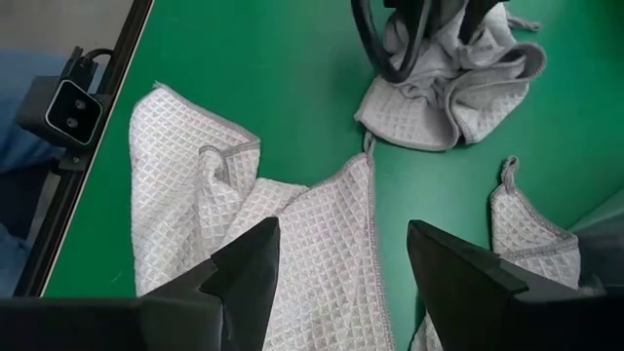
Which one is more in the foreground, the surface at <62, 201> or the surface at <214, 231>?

the surface at <214, 231>

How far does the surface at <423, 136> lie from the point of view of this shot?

27.0 centimeters

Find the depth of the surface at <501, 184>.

25.3 centimeters

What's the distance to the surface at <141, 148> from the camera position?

26.5 centimeters

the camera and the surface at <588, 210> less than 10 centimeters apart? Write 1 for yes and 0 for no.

0

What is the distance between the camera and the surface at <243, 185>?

24.9 centimeters

